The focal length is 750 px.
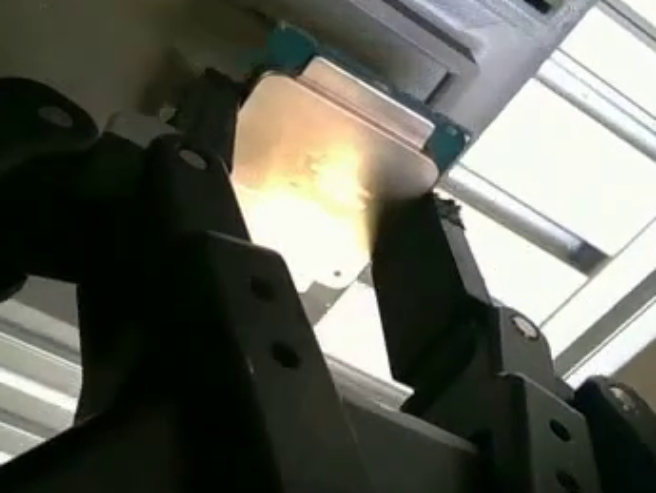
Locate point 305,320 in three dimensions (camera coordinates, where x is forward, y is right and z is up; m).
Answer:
(0.085, -0.003, -0.008)

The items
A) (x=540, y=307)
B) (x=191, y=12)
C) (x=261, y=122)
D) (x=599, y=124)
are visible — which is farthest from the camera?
(x=540, y=307)

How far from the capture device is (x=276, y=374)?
7.5 cm

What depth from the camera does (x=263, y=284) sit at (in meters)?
0.087

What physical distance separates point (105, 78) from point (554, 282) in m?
0.147

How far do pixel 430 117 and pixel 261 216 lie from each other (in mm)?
38

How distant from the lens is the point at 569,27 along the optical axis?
0.180 m

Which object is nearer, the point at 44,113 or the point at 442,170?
the point at 44,113

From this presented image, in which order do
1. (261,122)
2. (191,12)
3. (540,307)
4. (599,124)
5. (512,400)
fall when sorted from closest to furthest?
(512,400), (261,122), (191,12), (599,124), (540,307)

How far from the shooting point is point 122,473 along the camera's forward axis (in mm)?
68

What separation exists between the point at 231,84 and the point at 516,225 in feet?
0.378

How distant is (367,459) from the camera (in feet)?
0.271

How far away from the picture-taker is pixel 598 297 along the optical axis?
0.794 feet

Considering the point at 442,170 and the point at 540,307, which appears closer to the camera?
the point at 442,170

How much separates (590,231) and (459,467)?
15.3 cm

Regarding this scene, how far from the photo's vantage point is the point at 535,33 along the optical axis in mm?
159

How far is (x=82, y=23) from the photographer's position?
0.173 meters

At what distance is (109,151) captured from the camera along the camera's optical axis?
11.2 cm

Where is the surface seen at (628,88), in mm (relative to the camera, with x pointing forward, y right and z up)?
(200, 80, 42)

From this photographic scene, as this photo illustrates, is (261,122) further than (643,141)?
No

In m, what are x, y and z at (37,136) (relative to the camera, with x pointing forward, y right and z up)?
(0.100, -0.040, 0.015)

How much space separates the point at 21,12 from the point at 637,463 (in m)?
0.156
